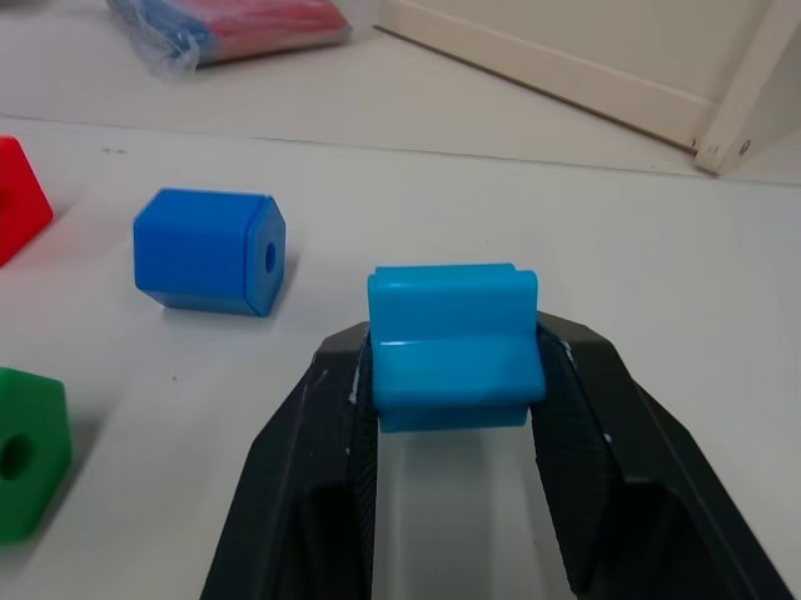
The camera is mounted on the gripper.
What gripper opening do I need for the cyan block @ (453, 344) (meters)? 0.029 m
What distance separates the cyan block @ (453, 344) from the camera (meters)? 0.084 m
